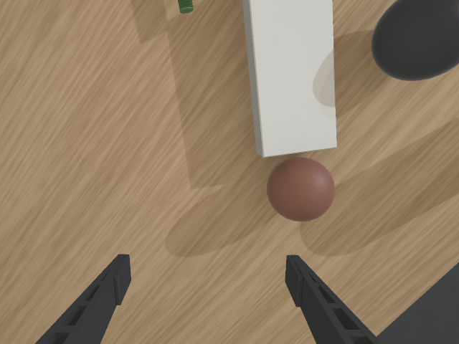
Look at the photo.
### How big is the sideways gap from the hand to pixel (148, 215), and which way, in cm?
5.9 left

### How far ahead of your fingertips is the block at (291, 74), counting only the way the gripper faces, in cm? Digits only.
9.9

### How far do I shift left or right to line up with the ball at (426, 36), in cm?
14.7 right

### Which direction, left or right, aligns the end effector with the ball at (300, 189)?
right

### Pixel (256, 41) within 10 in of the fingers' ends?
Yes.

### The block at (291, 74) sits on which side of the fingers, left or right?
right

